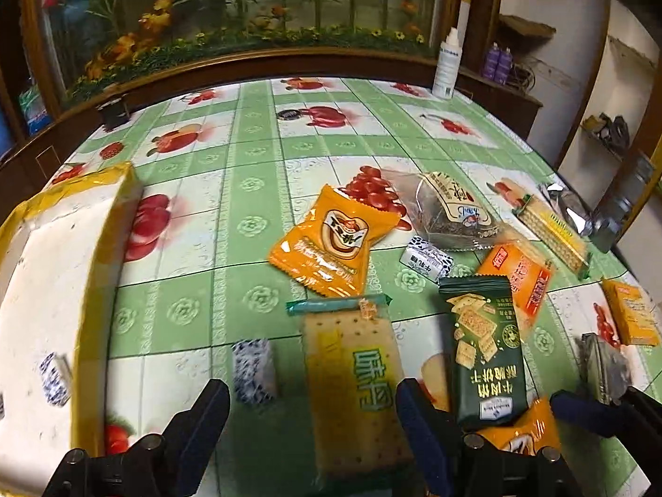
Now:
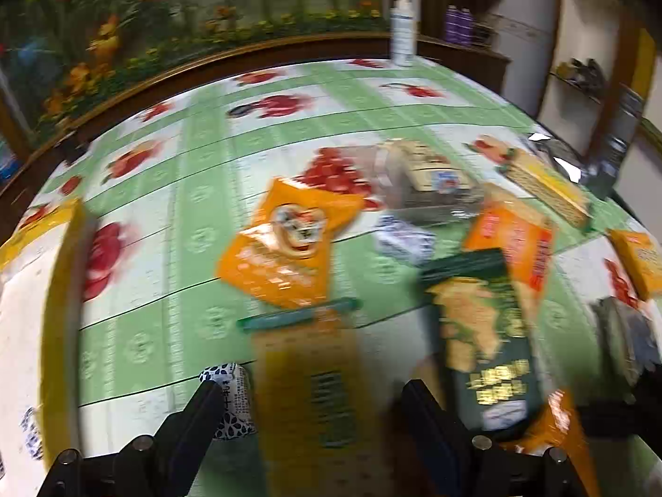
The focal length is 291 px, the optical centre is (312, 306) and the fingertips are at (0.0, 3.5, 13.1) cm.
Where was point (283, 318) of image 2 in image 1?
[328, 304]
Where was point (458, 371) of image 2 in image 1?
[464, 367]
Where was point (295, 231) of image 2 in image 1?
[340, 234]
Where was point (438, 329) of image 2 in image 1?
[450, 332]
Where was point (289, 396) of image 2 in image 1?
[337, 366]
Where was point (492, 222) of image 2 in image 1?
[501, 255]
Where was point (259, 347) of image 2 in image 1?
[310, 325]
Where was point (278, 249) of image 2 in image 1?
[325, 247]
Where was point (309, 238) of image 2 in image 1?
[352, 243]
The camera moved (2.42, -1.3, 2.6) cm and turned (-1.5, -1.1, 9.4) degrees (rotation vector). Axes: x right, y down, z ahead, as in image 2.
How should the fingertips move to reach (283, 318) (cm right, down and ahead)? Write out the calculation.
Same point in image 1: (328, 304)
Lens distortion: small
Corrected for the turn = (328, 304) rotated by (1.5, 1.1, -9.4) degrees = (332, 293)
Parallax in x = 332 - 283 = 49 px
Pixels from centre = 332 - 312 = 20 px
Depth = (focal length * move right - pixels from centre * move ahead) / parallax = (291 * 2.42 - 20 * 2.6) / 49 = (704.22 - 52) / 49 = 652.22 / 49 = 13.3 cm
Right of the camera = (x - centre x) * depth / focal length = (283 - 312) * 13.3 / 291 = -1.3 cm
Down from the camera = (y - centre y) * depth / focal length = (318 - 306) * 13.3 / 291 = 0.5 cm
From the fingertips = (right, down, depth) - fingertips = (-1.3, 0.5, 13.3) - (0.0, 3.5, 13.1) = (-1.3, -3.0, 0.2) cm
Between the fingers? no
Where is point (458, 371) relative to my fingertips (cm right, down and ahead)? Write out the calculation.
Same point in image 1: (464, 367)
Lens distortion: too large to triangulate
Depth by eye: about 11.1 cm
Right of the camera: about 6.3 cm
Down from the camera: about 2.8 cm
From the fingertips = (right, down, depth) - fingertips = (6.3, 2.8, 11.1) - (0.0, 3.5, 13.1) = (6.3, -0.7, -2.0) cm
Between the fingers? no
